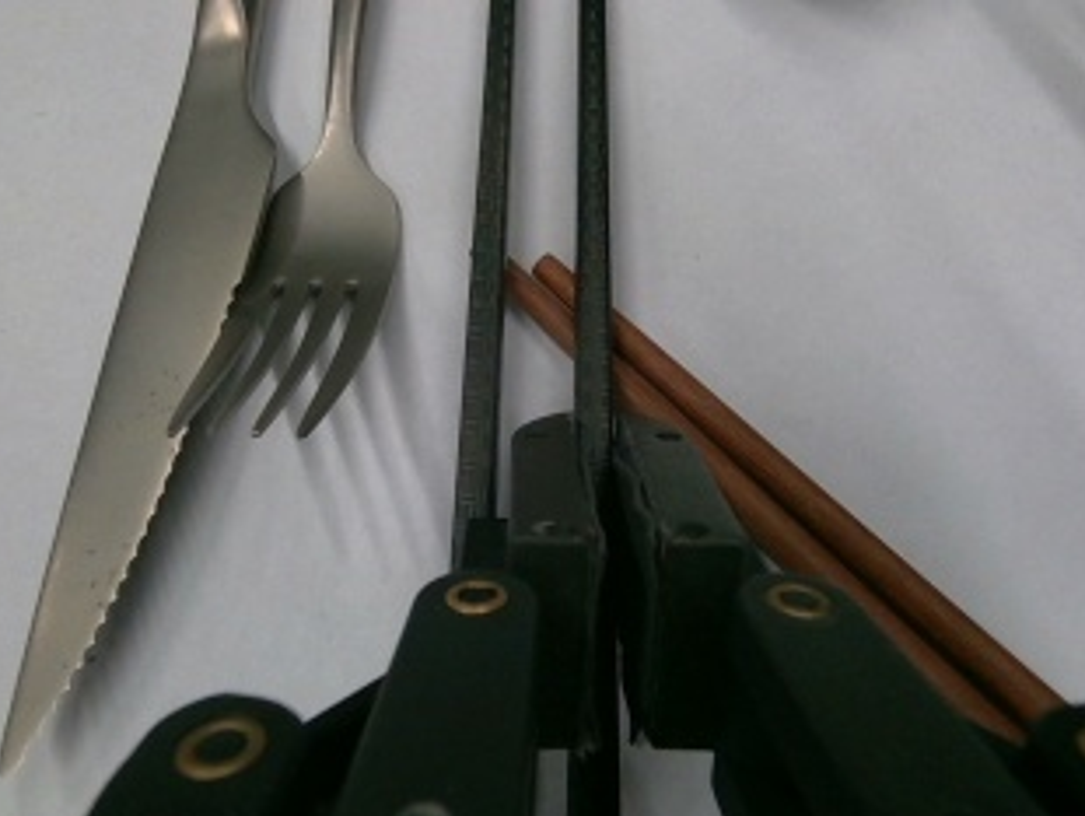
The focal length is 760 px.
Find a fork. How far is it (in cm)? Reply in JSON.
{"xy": [323, 257], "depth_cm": 12.0}
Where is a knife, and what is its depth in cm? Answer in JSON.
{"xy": [204, 201], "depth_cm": 12.1}
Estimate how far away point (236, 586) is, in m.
0.11
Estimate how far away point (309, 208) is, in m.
0.12
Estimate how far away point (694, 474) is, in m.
0.08
